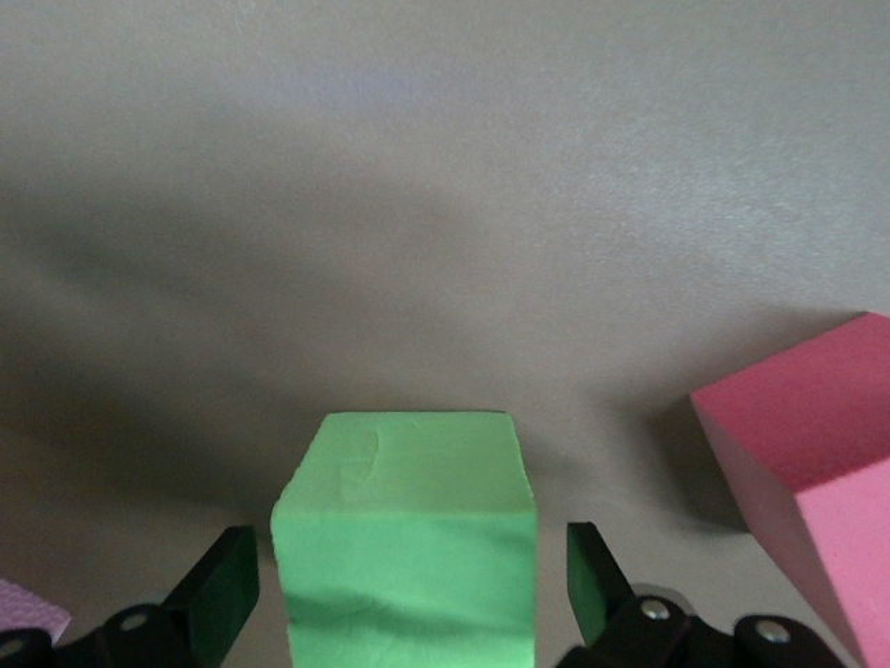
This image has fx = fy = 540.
**To slide the pink block at (796, 425) away from the green block at (406, 518), which way should I push it, right or left, from the camera's view?**
Right

**Does the pink block at (796, 425) appear somewhere other than right of the photo's centre?**
No

